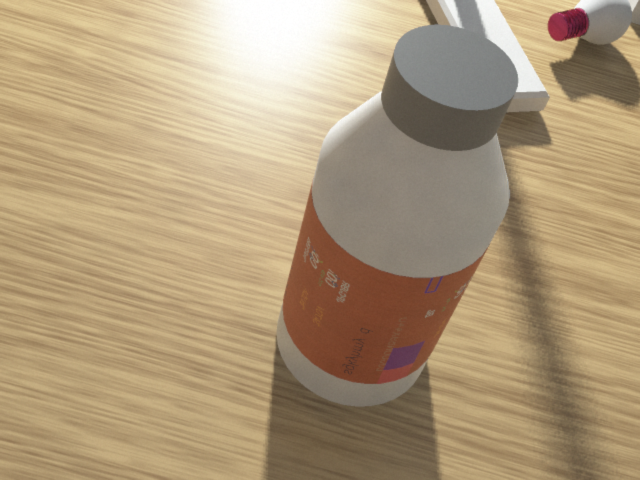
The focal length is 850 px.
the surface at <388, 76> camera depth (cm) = 20
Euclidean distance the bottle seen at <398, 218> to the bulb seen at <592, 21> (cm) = 25
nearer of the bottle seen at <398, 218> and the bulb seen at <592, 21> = bottle
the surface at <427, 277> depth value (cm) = 22
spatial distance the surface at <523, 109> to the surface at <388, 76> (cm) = 19
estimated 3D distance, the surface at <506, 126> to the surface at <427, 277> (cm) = 17
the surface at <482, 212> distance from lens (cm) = 21
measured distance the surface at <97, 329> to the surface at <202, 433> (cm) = 5
